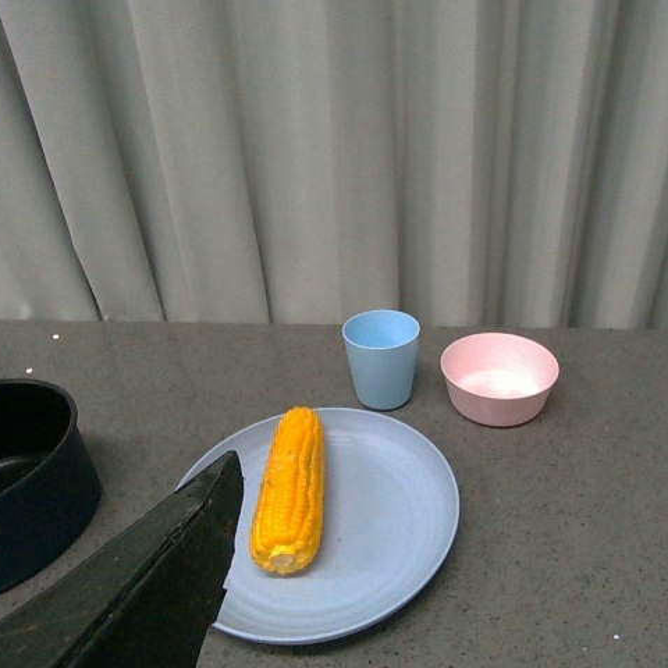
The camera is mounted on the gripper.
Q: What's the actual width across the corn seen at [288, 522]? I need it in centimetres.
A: approximately 4.6 cm
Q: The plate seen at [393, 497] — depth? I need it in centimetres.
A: approximately 46.1 cm
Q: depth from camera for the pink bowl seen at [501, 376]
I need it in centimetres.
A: approximately 61.3 cm
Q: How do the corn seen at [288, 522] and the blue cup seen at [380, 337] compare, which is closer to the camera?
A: the corn
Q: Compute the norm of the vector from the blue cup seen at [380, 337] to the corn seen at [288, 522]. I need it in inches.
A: approximately 9.8 in
